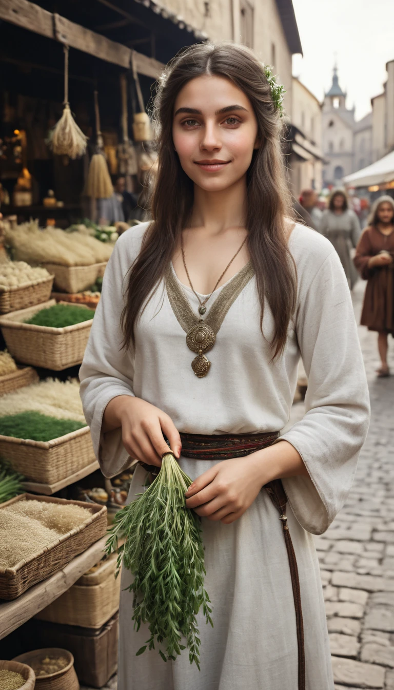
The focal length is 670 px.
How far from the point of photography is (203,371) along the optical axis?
1.61 meters

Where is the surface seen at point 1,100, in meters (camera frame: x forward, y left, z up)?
(7.62, 2.24, 2.79)

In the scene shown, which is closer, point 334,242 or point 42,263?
point 42,263

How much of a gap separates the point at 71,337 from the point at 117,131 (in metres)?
5.98

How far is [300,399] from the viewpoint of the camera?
25.3 feet

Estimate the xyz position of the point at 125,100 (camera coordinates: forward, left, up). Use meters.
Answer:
(6.98, 0.75, 2.56)

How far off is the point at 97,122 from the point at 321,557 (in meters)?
4.60

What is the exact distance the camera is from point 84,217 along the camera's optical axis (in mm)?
9672

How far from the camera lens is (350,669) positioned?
129 inches

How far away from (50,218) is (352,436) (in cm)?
756

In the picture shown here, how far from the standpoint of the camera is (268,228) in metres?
1.68

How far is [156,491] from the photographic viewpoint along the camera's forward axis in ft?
4.97

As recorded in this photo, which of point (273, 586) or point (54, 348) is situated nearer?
point (273, 586)

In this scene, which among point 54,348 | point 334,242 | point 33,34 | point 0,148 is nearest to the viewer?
point 54,348

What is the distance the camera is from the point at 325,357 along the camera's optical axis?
1566 millimetres

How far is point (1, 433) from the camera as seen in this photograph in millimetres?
3488

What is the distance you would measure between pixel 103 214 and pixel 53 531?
19.0ft

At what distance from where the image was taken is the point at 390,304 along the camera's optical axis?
8.41 metres

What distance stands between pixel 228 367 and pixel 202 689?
81 centimetres

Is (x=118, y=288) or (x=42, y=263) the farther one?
(x=42, y=263)

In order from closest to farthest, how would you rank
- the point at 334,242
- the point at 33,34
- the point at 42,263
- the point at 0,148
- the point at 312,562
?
the point at 312,562
the point at 42,263
the point at 33,34
the point at 0,148
the point at 334,242

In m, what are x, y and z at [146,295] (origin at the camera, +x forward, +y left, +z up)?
(1.71, 0.13, 0.13)

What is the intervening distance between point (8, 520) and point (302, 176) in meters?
24.8
